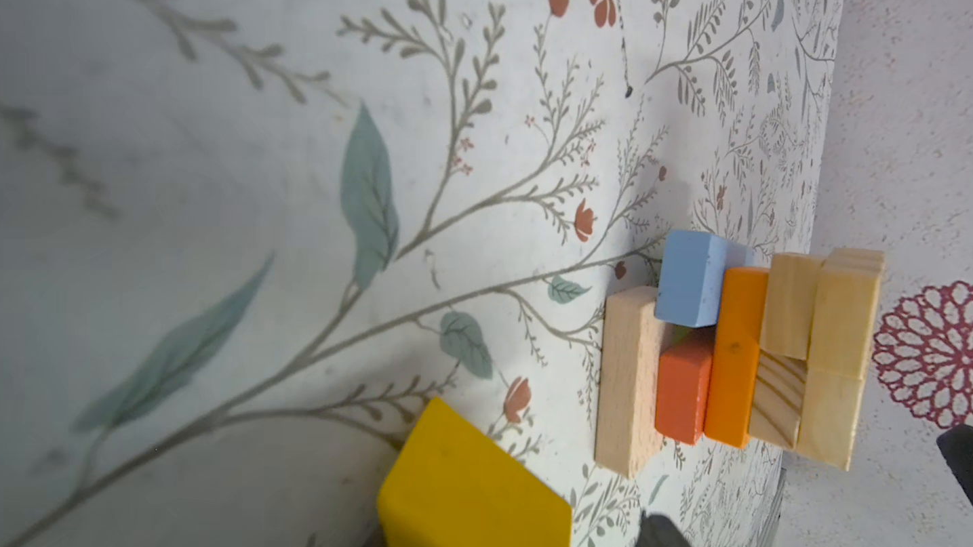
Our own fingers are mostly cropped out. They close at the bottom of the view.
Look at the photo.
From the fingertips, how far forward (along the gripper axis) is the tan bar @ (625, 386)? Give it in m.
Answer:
0.063 m
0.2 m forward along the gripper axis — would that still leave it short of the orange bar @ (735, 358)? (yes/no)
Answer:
no
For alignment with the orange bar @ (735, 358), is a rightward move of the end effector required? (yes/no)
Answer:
yes
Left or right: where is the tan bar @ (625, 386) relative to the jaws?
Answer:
right
